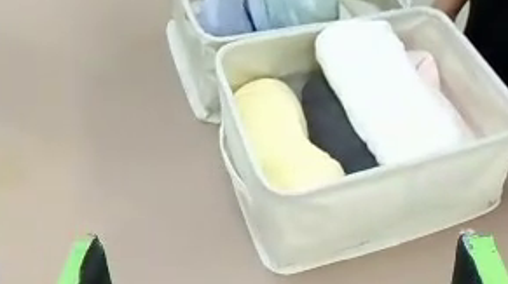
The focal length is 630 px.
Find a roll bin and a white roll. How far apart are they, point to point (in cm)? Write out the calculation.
Roll bin: pixel (377, 216), depth ≈ 60.4 cm
White roll: pixel (381, 89), depth ≈ 65.9 cm
Difference across the image ≈ 12.3 cm
Depth difference = 65.9 − 60.4 = 5.5 cm
Total distance = √(difference across the image² + depth difference²) = √(12.3² + 5.5²) = 13.5 cm
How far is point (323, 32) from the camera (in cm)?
72.3
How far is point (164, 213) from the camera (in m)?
0.681
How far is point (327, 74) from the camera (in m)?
0.711
